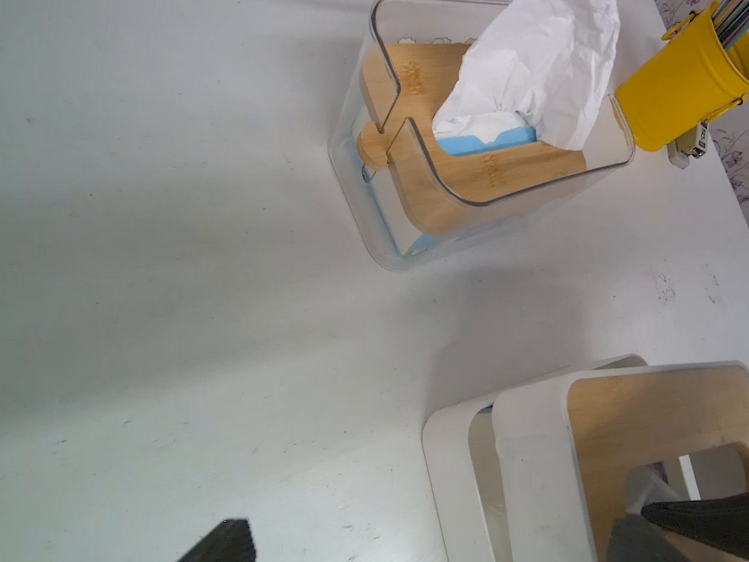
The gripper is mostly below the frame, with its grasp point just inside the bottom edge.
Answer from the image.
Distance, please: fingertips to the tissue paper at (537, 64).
It measures 10.7 in.
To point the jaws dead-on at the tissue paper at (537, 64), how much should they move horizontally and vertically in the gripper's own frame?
Go 2.7 in right and 4.1 in up.
